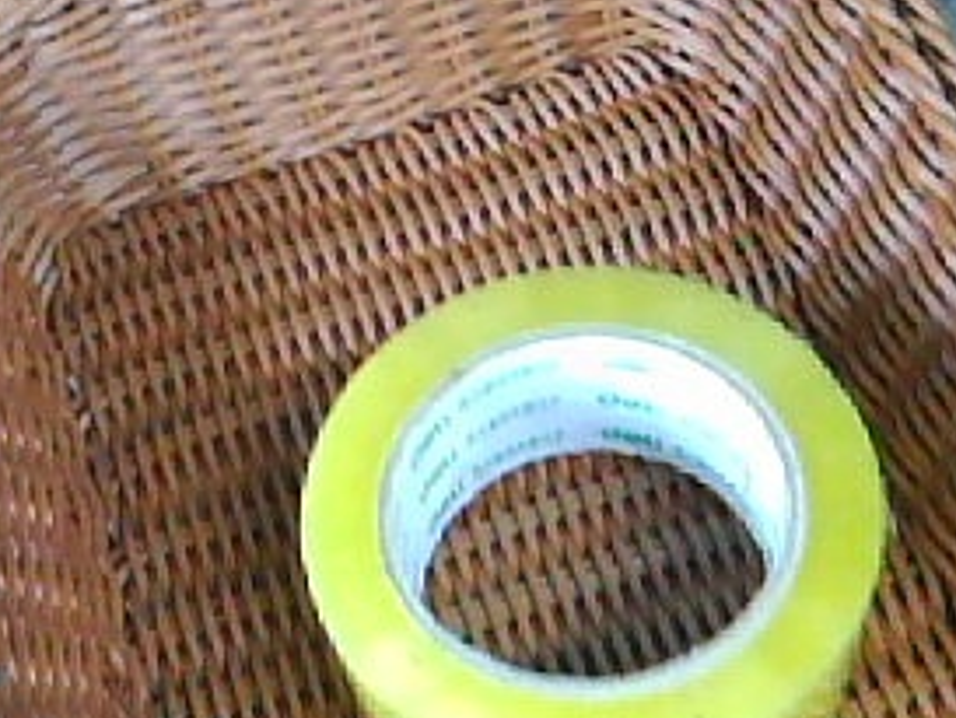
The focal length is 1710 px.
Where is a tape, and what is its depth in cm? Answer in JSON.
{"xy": [537, 366], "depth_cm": 35.6}
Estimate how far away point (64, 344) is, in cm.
42.3
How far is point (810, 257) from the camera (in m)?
0.399
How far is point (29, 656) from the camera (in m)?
0.350
